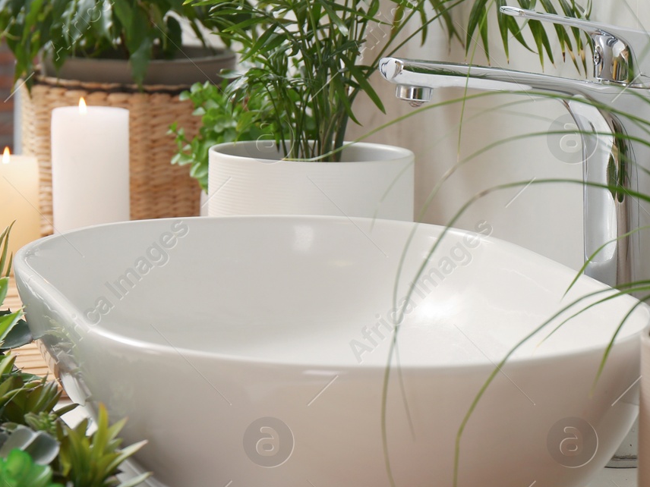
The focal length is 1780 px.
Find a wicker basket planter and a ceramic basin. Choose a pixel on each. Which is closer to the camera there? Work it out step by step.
Wicker basket planter: pixel (144, 130), depth ≈ 197.7 cm
Ceramic basin: pixel (321, 377), depth ≈ 106.4 cm
Compare the depths: 106.4 < 197.7
Answer: ceramic basin
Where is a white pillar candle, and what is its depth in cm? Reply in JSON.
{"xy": [89, 165], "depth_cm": 183.4}
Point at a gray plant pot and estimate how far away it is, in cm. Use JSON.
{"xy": [155, 70], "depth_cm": 201.5}
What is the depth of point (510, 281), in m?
1.362
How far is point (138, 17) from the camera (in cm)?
195.8
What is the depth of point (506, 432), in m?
1.092
